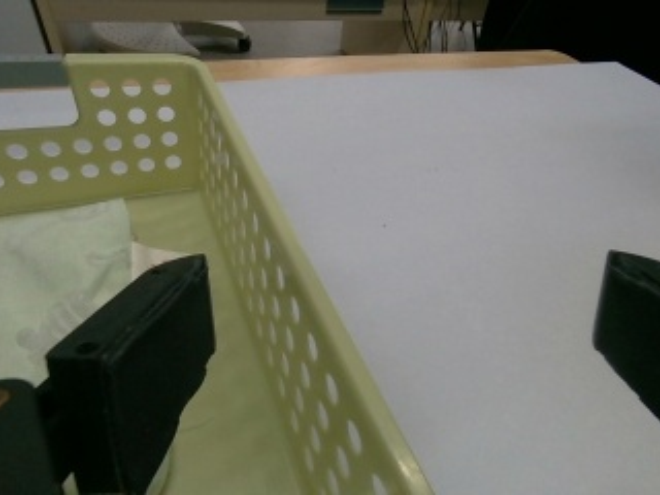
Where in the image can you see the basket? (258, 287)
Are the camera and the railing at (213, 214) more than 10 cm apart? Railing not found
